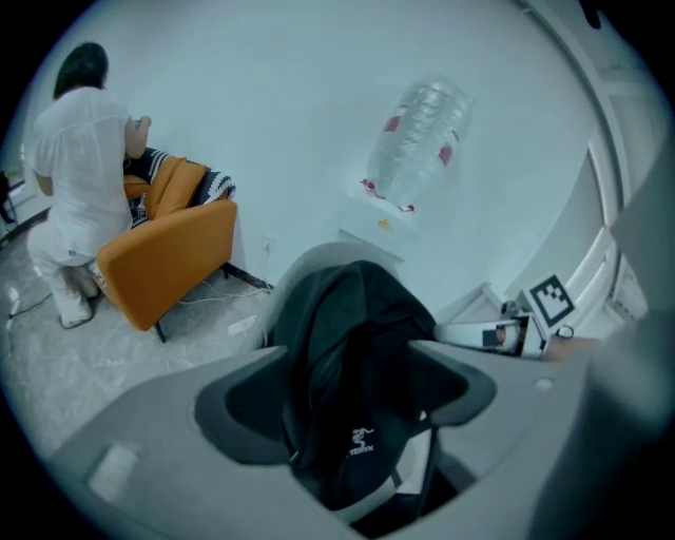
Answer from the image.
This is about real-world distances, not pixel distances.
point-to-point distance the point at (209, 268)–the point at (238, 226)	34.8 cm
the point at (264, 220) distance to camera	72.2 cm
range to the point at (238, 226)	75.0 cm
